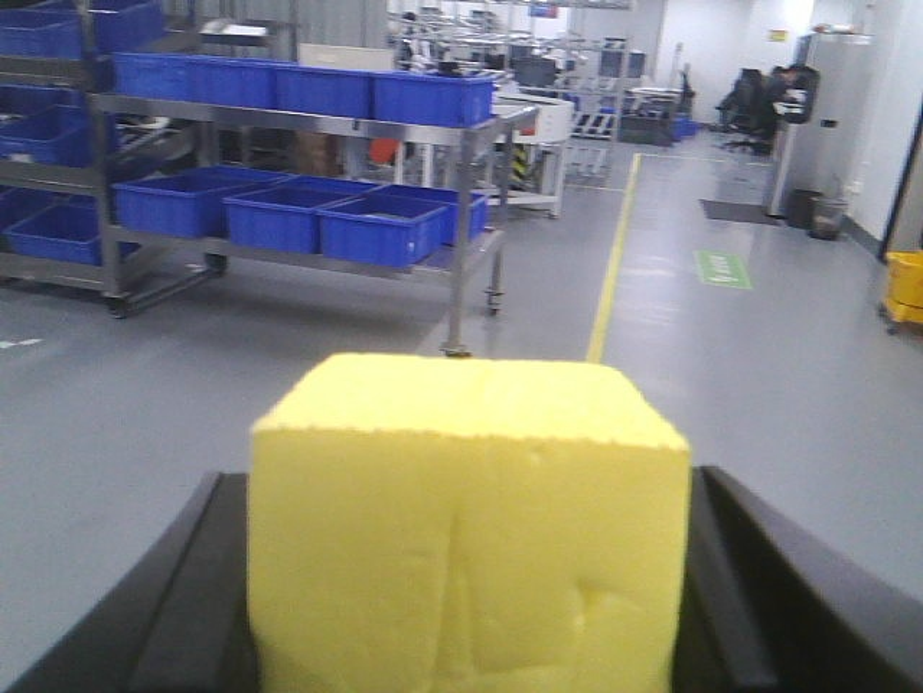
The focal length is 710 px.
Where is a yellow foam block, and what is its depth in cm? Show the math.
Pixel: (469, 534)
Edge pixels: (248, 523), (687, 523)
Size in the image = 687 − 248 = 439 px
True size ≈ 4.9 cm
Depth = focal length × true size / size in the image = 710 × 4.9 / 439 = 7.9 cm
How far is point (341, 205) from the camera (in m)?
2.55
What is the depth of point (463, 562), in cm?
7.8
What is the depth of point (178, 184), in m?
2.82
